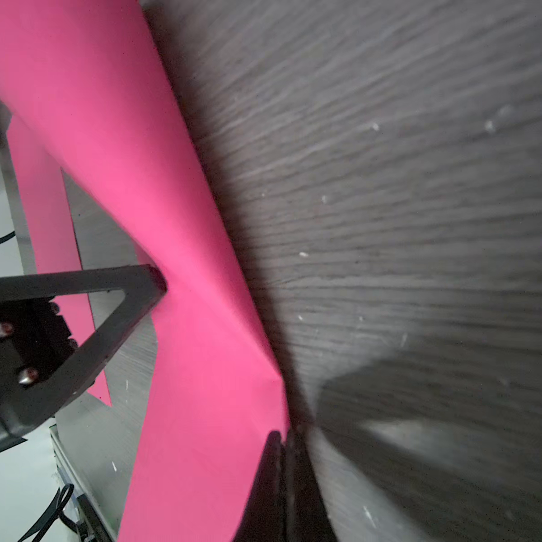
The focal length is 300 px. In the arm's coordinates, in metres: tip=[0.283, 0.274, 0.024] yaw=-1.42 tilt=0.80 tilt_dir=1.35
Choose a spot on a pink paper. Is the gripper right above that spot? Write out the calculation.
Pink paper: pixel (66, 57)
Spot straight below the gripper: (317, 428)
Gap right in the image: about -0.073 m
Gap up in the image: about 0.113 m
Image right, in the arm's axes = (cos(yaw), sin(yaw)) = (cos(-1.42), sin(-1.42)) = (0.150, -0.989)
Image up, in the arm's axes = (-sin(yaw), cos(yaw)) = (0.989, 0.150)
Move = gap right * image right + gap up * image up = -0.073 * (0.150, -0.989) + 0.113 * (0.989, 0.150) = (0.101, 0.089) m
Target = tip + move = (0.283, 0.274) + (0.101, 0.089) = (0.384, 0.363) m
Distance to move = sqrt(0.101^2 + 0.089^2) = 0.135 m
Lined up (within 0.02 m)? 0.135 >= 0.02, so no
